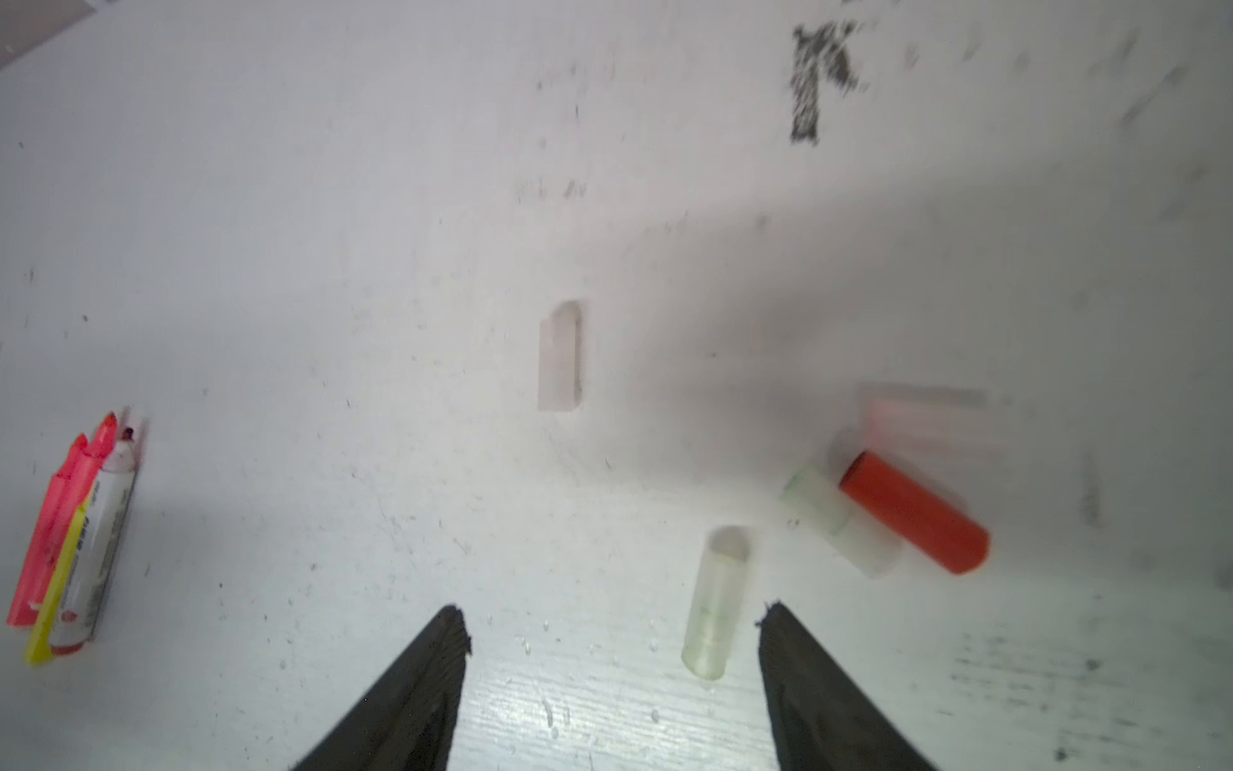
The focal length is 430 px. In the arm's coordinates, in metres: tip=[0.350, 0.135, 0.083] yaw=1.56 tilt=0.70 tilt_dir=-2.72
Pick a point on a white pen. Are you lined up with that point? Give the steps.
White pen: pixel (100, 540)
Going straight down, the gripper lands at: (675, 552)
Offset right in the image ≈ -0.356 m
Offset up in the image ≈ -0.013 m (measured parallel to the ground, though from here the point appears above the landing spot)
Image right, in the arm's axes = (cos(yaw), sin(yaw)) = (cos(1.56), sin(1.56)) = (0.011, 1.000)
Image up, in the arm's axes = (-sin(yaw), cos(yaw)) = (-1.000, 0.011)
Move = offset right × image right + offset up × image up = -0.356 × (0.011, 1.000) + (-0.013) × (-1.000, 0.011) = (0.009, -0.356) m
Target = tip + move = (0.350, 0.135) + (0.009, -0.356) = (0.359, -0.221) m
Distance to move = √(0.009² + (-0.356)²) = 0.356 m
Lined up (within 0.02 m)? 0.356 ≥ 0.02, so no
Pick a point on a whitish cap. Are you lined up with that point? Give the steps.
Whitish cap: pixel (840, 521)
Going straight down, the gripper lands at: (675, 552)
Offset right in the image ≈ 0.057 m
Offset up in the image ≈ 0.013 m
Image right, in the arm's axes = (cos(yaw), sin(yaw)) = (cos(1.56), sin(1.56)) = (0.011, 1.000)
Image up, in the arm's axes = (-sin(yaw), cos(yaw)) = (-1.000, 0.011)
Move = offset right × image right + offset up × image up = 0.057 × (0.011, 1.000) + 0.013 × (-1.000, 0.011) = (-0.012, 0.057) m
Target = tip + move = (0.350, 0.135) + (-0.012, 0.057) = (0.338, 0.192) m
Distance to move = √((-0.012)² + 0.057²) = 0.058 m
Lined up (within 0.02 m)? 0.058 ≥ 0.02, so no
